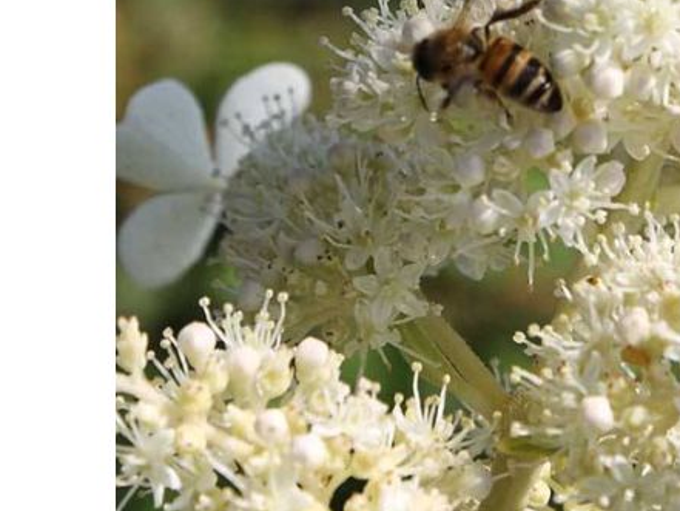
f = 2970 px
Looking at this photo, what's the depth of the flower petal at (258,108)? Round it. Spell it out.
twenty-eight centimetres

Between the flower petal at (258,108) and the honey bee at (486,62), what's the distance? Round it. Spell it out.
six centimetres

